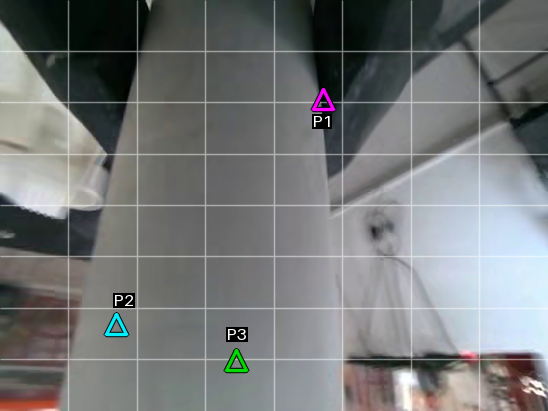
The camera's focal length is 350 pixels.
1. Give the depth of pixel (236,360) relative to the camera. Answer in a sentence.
Its depth is about 4.4 centimetres.
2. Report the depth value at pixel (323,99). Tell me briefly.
Estimated at 6.2 centimetres.
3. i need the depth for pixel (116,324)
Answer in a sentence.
The depth is 4.6 centimetres.
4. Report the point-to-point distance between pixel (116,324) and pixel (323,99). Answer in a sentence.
My estimate is 4.9 centimetres.
